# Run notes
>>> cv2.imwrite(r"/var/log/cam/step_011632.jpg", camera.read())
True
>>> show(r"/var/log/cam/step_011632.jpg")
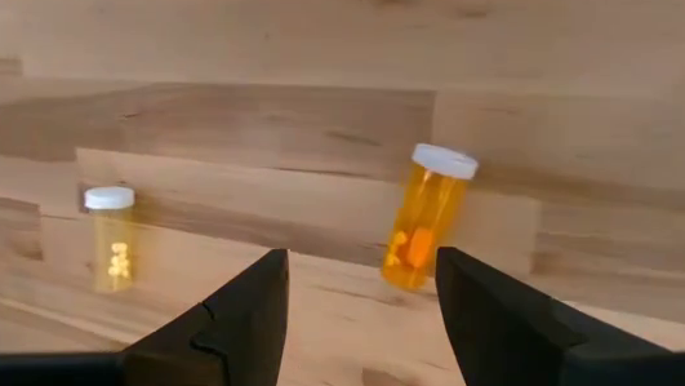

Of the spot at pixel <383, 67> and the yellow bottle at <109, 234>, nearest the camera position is the spot at pixel <383, 67>.
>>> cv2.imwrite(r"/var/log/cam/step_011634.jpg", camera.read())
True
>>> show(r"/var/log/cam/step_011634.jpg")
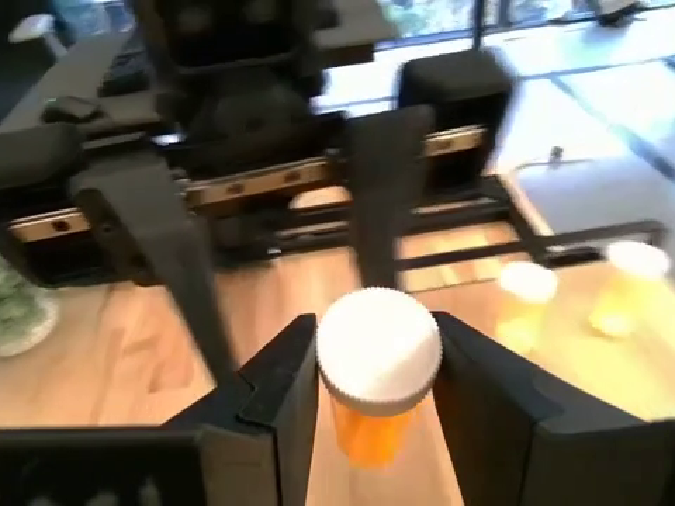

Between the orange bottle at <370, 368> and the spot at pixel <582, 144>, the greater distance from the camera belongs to the spot at pixel <582, 144>.
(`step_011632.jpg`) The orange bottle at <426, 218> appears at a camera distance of 0.186 meters.
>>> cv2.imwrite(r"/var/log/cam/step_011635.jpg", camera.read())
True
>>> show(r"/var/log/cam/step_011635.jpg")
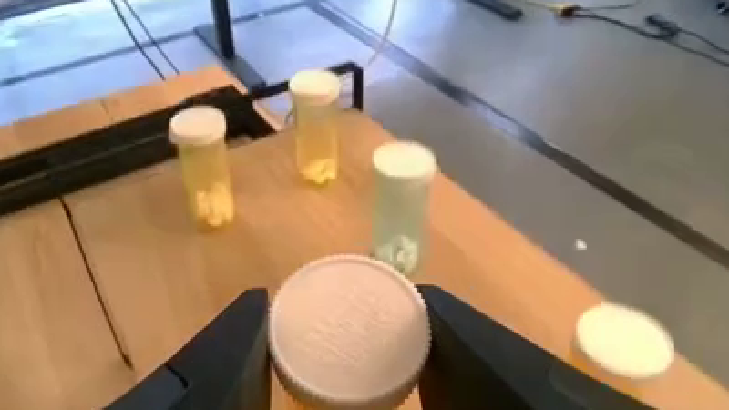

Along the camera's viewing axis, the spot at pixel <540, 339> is 0.263 meters out.
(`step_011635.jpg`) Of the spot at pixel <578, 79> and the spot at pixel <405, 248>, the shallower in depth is the spot at pixel <405, 248>.
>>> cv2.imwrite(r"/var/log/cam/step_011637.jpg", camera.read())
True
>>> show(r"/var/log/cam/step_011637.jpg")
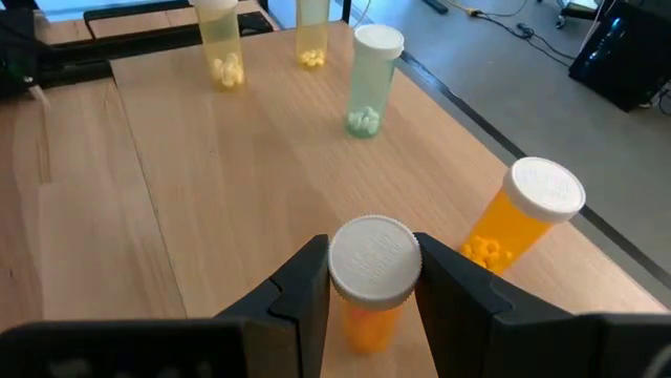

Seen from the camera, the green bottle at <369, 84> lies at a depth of 0.192 meters.
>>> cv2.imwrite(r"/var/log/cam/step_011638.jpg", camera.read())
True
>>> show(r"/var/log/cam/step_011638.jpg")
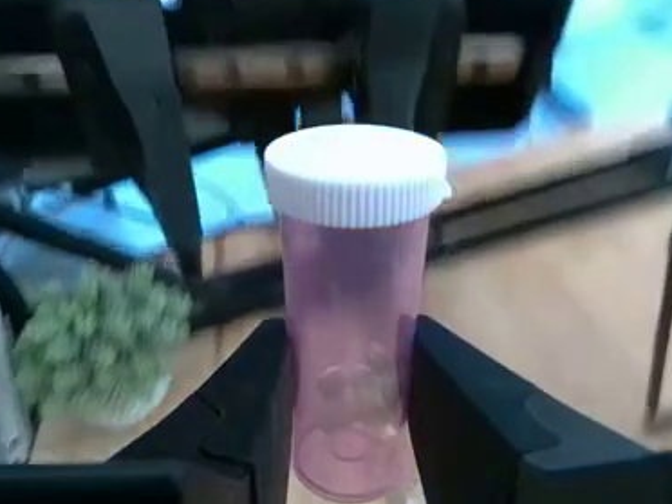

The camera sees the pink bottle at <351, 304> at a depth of 0.090 meters.
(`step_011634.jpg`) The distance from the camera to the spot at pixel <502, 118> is 0.182 meters.
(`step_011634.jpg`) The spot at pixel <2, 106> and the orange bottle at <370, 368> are 2.493 meters apart.
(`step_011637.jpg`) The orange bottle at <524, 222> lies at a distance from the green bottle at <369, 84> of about 0.111 meters.
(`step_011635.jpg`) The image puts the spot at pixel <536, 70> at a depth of 2.606 meters.
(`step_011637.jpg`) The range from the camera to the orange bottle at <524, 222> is 0.126 meters.
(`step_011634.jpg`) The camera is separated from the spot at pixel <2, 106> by 1.977 meters.
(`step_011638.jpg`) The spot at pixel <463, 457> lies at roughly 0.076 meters from the camera.
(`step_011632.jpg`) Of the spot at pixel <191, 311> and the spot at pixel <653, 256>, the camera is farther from the spot at pixel <653, 256>.
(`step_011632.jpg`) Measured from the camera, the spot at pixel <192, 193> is 0.242 meters away.
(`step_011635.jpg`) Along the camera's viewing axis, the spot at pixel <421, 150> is 0.260 meters out.
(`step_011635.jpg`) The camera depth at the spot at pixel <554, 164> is 2.079 meters.
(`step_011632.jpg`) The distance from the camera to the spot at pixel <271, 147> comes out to 0.220 meters.
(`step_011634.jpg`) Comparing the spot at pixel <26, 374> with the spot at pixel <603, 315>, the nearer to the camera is the spot at pixel <603, 315>.
